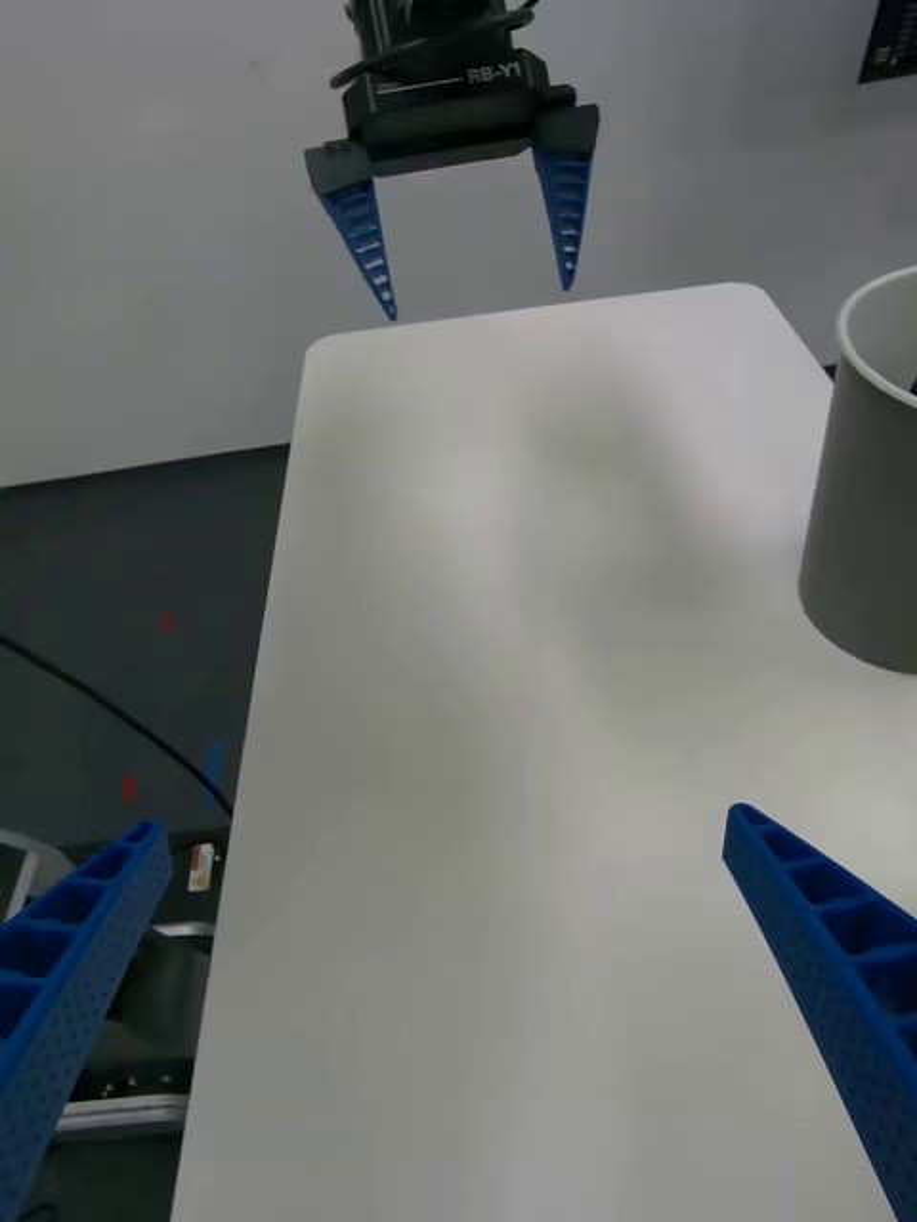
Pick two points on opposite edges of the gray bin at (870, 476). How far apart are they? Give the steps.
Physical size ≈ 26.0 cm
Edges: (857, 293), (857, 655)
Size in pixels = 655 - 293 = 362 px
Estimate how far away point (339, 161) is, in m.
0.427
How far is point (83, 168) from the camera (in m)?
1.553
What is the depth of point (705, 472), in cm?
74.0
